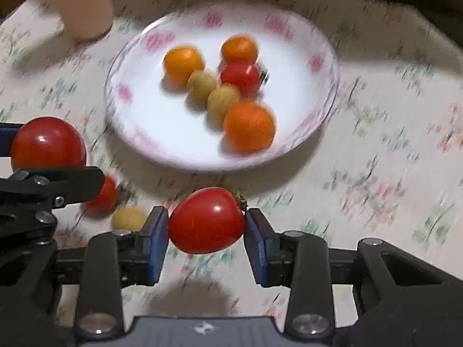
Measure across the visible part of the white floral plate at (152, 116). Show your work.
Actual size: about 17.9 cm
Edge pixels: (105, 87), (337, 87)
Size in pixels = 337 - 105 = 232 px
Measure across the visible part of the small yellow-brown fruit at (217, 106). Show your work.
Actual size: about 2.9 cm
Edge pixels: (209, 118), (232, 86)
Size in pixels = sqrt((232 - 209)^2 + (118 - 86)^2) = 39 px
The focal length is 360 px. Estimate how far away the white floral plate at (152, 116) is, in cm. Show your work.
Depth = focal length * actual size / size in pixels = 360 * 17.9 / 232 = 27.8 cm
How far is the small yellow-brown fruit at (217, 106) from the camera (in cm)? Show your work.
Depth = focal length * actual size / size in pixels = 360 * 2.9 / 39 = 26.8 cm
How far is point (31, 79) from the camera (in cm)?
35.3
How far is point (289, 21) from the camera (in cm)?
30.6
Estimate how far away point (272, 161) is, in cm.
25.7
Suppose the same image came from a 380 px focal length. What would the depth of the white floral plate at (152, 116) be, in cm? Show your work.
Depth = focal length * actual size / size in pixels = 380 * 17.9 / 232 = 29.3 cm
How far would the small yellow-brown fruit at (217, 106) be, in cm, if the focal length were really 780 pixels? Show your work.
Depth = focal length * actual size / size in pixels = 780 * 2.9 / 39 = 58.0 cm
